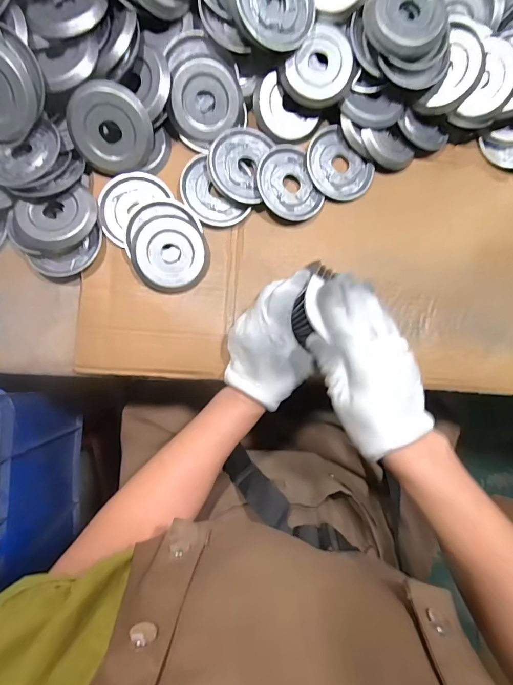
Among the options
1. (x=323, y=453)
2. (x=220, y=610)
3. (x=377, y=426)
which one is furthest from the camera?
(x=323, y=453)

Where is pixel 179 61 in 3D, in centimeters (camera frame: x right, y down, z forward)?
(-8.4, -30.7, 39.9)

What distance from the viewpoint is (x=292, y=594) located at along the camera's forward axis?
8.96 inches

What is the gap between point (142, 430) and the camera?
53.3 centimetres

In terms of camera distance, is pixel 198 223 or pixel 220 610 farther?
pixel 198 223

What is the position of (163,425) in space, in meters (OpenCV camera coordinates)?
(-0.138, 0.123, 0.539)

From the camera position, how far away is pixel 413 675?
0.610 ft

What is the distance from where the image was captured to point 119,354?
0.412 m

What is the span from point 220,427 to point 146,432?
0.678 feet

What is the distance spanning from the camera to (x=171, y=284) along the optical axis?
417 mm

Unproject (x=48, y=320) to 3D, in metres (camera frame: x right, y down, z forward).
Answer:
(-0.238, -0.025, 0.417)

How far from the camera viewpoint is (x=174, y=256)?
16.35 inches

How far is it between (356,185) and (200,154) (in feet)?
0.629

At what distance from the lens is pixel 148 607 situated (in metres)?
0.214

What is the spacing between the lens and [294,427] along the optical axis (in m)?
0.524

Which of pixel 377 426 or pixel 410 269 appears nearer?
pixel 377 426

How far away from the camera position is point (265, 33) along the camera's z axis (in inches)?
14.96

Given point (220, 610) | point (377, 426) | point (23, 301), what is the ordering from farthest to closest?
1. point (23, 301)
2. point (377, 426)
3. point (220, 610)

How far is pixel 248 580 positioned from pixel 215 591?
0.022 meters

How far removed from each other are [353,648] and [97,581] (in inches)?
6.17

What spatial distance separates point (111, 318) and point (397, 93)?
42.9cm

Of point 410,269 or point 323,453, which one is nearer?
point 410,269

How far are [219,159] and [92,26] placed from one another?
0.582ft
